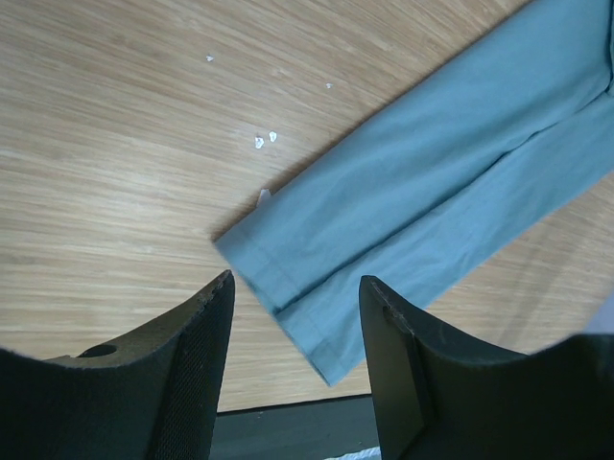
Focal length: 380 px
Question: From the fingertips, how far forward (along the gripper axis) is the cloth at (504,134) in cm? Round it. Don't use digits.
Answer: twenty-one centimetres

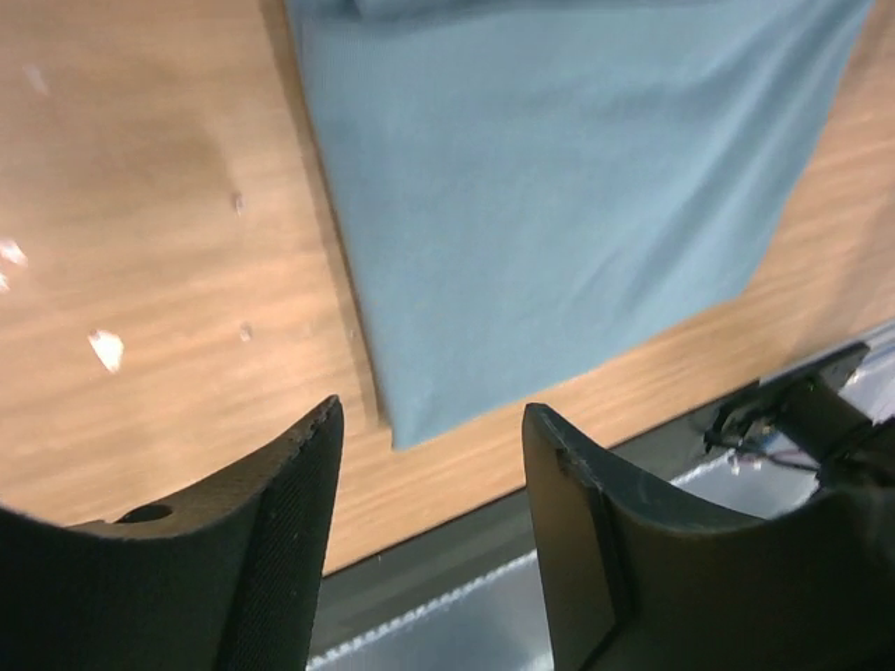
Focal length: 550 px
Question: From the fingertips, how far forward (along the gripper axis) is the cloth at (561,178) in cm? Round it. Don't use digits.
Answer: eleven centimetres

